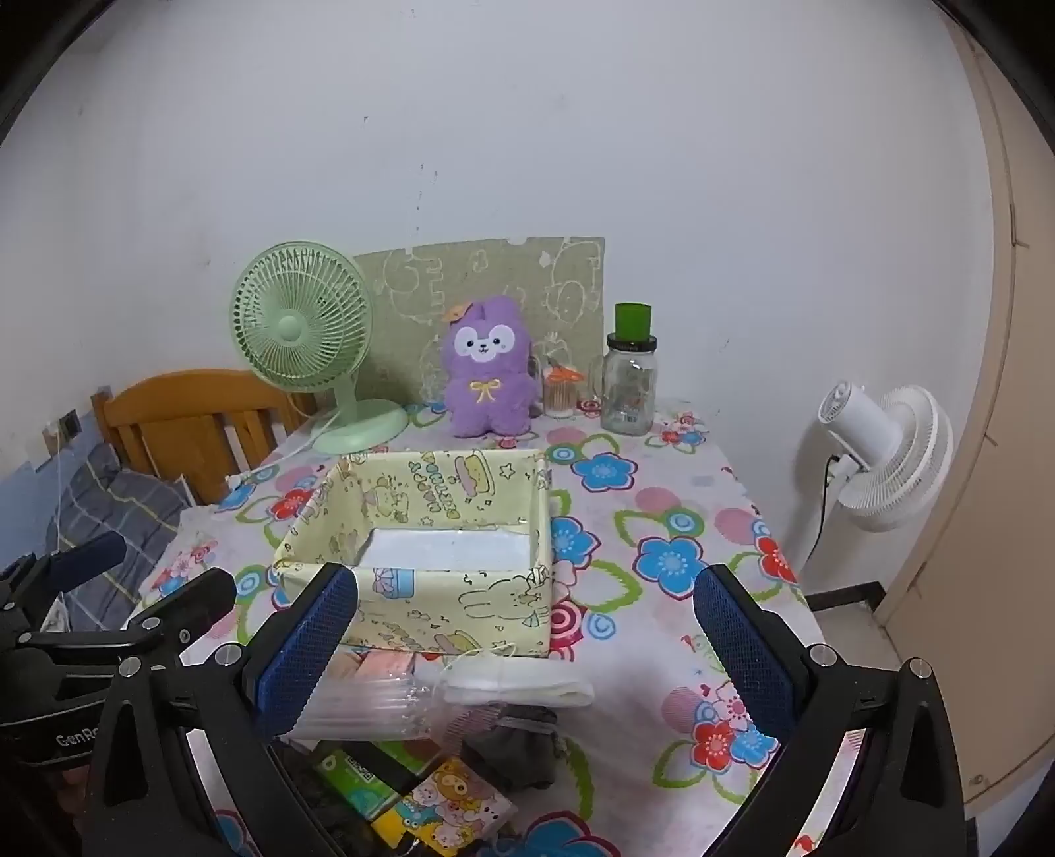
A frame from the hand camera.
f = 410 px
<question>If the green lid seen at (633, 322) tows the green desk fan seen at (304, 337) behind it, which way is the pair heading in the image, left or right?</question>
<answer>right</answer>
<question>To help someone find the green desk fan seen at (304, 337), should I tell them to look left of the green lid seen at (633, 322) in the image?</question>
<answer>yes</answer>
